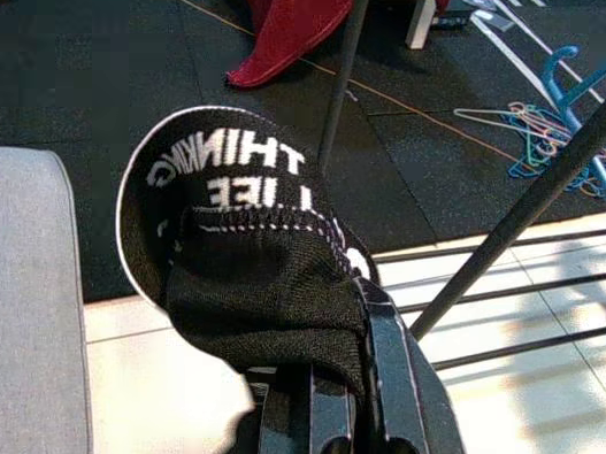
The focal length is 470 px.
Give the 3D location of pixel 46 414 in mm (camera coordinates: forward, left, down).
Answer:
(440, 241, 176)

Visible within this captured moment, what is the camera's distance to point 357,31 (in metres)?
0.55

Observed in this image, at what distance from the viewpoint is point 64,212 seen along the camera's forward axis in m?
0.61

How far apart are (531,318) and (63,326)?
91.9 cm

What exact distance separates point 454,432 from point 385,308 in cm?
2.9

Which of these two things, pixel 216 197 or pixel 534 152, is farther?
pixel 534 152

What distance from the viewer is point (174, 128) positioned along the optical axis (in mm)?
96

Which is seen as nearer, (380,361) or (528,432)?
(380,361)

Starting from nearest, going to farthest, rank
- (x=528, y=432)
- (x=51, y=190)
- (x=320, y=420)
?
(x=320, y=420)
(x=51, y=190)
(x=528, y=432)

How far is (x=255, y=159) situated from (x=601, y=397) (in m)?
1.09

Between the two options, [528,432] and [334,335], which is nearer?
[334,335]

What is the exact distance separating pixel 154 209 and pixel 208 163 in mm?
19

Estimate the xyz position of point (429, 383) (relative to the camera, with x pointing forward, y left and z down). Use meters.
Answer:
(0.073, -0.020, 0.025)

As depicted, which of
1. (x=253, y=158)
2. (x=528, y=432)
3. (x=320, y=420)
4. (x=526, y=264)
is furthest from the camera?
(x=526, y=264)

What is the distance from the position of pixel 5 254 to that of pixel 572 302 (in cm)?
110.5

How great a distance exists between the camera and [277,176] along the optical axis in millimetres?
92

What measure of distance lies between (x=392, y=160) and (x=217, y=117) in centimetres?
120.8

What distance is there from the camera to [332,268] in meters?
0.09

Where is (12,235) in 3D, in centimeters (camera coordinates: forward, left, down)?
(55.9, 34.4, 1.0)

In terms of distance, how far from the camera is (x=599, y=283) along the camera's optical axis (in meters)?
1.11

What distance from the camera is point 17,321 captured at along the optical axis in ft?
1.61

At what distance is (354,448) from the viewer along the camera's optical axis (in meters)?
0.07

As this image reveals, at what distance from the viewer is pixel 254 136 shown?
0.09 metres
